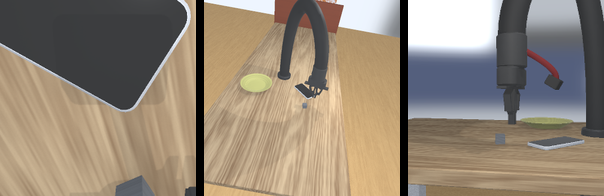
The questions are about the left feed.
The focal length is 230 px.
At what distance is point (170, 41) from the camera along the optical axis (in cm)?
12.4

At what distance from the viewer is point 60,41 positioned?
133 millimetres

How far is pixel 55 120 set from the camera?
0.16m

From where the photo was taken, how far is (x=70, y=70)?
13.7cm

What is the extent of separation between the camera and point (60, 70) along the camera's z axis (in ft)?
0.45
